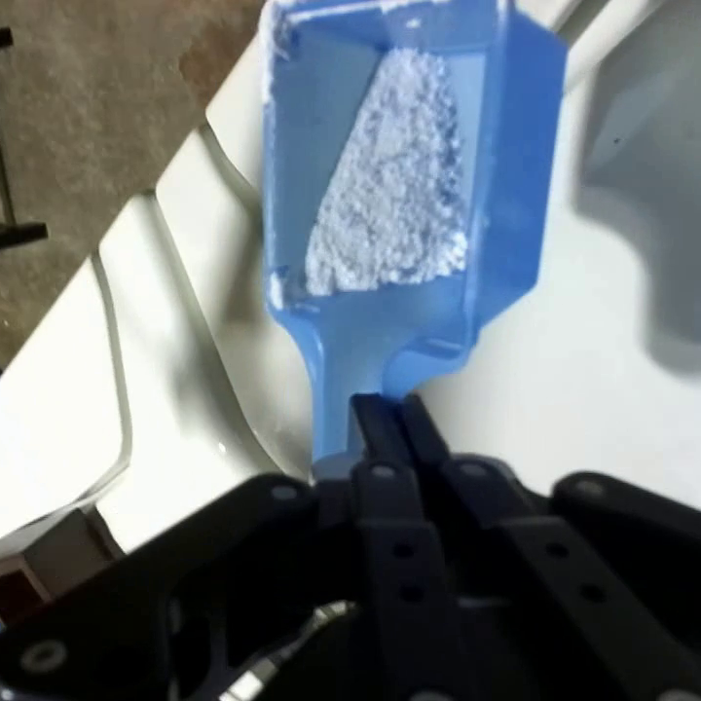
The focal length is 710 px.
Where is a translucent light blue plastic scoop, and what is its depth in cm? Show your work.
Location: (386, 337)
Opposite edges: (265, 231), (542, 231)
Apparent size = 542 - 265 = 277 px
Physical size ≈ 6.4 cm
Depth = focal length · physical size / apparent size = 710 · 6.4 / 277 = 16.4 cm
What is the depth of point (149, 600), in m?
0.094
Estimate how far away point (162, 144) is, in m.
1.398
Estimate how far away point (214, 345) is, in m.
0.385
